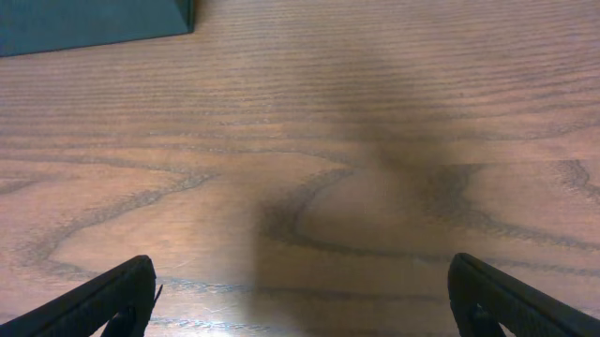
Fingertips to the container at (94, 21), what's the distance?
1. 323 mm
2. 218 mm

2

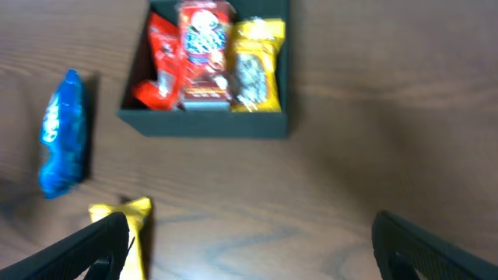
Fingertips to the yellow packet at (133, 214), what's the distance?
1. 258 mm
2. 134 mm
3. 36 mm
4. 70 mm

1

